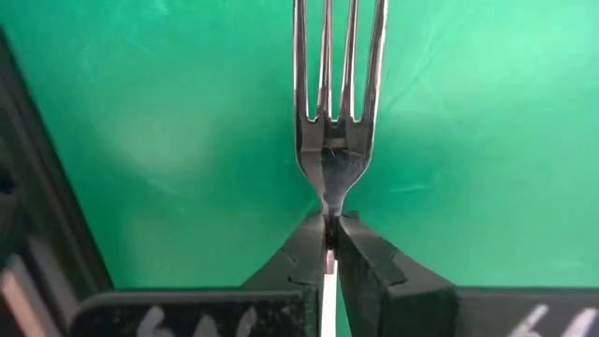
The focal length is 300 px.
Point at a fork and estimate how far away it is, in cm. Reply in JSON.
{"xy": [333, 141], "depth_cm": 10.0}
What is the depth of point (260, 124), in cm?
12.6
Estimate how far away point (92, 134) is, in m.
0.131
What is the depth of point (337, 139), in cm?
10.0
